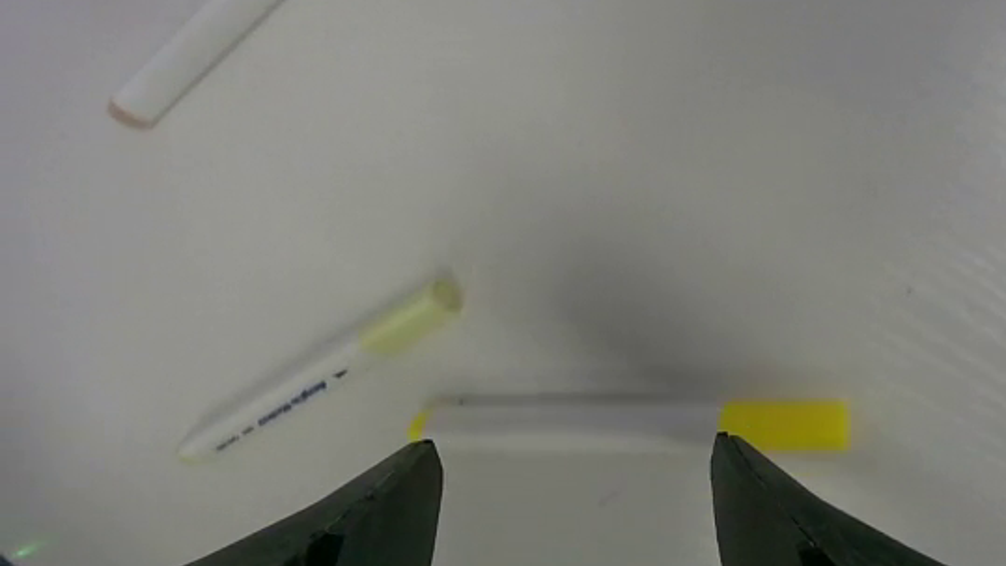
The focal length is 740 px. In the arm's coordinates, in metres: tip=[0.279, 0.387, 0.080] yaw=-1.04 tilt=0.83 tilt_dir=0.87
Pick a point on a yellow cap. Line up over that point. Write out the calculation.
Yellow cap: pixel (788, 424)
Going straight down, the gripper lands at: (648, 411)
Error right in the image ≈ 0.037 m
Error up in the image ≈ 0.000 m
Image right, in the arm's axes = (cos(yaw), sin(yaw)) = (cos(-1.04), sin(-1.04)) = (0.506, -0.862)
Image up, in the arm's axes = (-sin(yaw), cos(yaw)) = (0.862, 0.506)
Move = error right * image right + error up * image up = 0.037 * (0.506, -0.862) + 0.000 * (0.862, 0.506) = (0.019, -0.032) m
Target = tip + move = (0.279, 0.387) + (0.019, -0.032) = (0.298, 0.355) m
Length of the move = sqrt(0.019^2 + (-0.032)^2) = 0.037 m
Lined up already (within 0.02 m)? 0.037 >= 0.02, so no
